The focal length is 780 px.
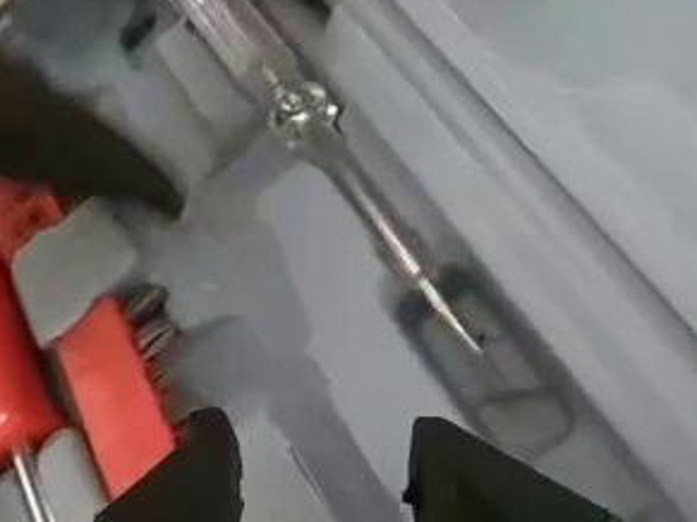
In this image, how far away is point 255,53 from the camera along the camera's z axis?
16.2 centimetres

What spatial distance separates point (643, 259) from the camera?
0.12 m

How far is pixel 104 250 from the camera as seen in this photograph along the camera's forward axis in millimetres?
158

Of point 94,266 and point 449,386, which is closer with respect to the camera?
point 449,386

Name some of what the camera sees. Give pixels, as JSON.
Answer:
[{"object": "clear-handled screwdriver", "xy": [267, 68]}]

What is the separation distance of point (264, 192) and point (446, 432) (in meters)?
0.07

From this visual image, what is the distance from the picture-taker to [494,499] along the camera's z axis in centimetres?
8.0

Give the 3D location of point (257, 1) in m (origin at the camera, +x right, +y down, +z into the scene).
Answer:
(-0.019, -0.053, 0.164)

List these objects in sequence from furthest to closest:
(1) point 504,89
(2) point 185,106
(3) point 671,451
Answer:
(2) point 185,106
(1) point 504,89
(3) point 671,451

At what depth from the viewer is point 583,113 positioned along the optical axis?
138mm

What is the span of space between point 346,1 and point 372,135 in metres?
0.03

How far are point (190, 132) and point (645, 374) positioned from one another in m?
0.10

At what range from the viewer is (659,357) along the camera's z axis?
0.380ft

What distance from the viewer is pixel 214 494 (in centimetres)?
7.9

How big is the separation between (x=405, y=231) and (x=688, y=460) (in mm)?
58

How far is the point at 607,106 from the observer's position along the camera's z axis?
139mm

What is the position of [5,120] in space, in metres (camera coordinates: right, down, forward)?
(-0.063, -0.026, 0.138)

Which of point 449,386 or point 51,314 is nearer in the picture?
point 449,386
